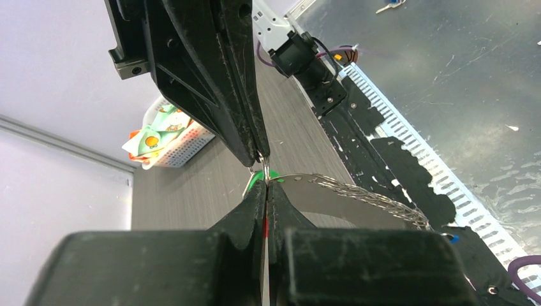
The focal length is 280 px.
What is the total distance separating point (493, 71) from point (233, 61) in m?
0.451

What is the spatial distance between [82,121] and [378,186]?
2.979 feet

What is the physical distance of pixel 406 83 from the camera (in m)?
0.490

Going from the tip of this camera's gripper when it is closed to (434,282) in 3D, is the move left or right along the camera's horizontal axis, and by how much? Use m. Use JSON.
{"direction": "right", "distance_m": 0.021}

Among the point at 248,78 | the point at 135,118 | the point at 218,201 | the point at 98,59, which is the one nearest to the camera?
the point at 248,78

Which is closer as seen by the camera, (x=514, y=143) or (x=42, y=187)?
(x=514, y=143)

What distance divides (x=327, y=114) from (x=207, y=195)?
37.2 centimetres

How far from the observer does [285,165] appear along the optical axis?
59.5 centimetres

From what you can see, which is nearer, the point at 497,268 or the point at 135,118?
the point at 497,268

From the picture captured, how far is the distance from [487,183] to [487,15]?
28.8 centimetres

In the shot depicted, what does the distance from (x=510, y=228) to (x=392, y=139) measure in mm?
196

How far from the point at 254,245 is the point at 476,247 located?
386 millimetres

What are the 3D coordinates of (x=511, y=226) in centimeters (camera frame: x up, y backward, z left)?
(-8.7, -32.9, -29.1)

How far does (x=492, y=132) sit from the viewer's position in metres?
0.379

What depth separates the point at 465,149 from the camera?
0.392 metres

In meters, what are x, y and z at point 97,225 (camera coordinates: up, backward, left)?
(-0.221, -0.855, 0.541)

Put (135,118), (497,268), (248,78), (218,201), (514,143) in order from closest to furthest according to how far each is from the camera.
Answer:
(248,78) → (497,268) → (514,143) → (218,201) → (135,118)

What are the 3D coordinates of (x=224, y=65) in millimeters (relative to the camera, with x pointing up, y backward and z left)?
(44, -135, 22)

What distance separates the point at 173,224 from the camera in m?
0.764

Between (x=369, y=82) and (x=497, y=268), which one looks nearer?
(x=497, y=268)

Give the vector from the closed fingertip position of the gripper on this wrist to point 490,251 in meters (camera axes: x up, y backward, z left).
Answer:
(-0.100, -0.183, -0.271)

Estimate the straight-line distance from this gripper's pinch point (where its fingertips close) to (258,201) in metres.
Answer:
0.036

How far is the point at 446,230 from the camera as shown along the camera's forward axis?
36.8 centimetres

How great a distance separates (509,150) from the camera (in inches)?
14.16

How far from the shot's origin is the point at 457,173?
0.386 meters

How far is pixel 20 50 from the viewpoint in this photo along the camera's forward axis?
69.7cm

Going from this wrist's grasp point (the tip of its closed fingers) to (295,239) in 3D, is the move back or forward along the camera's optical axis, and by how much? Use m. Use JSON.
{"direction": "back", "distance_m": 0.114}
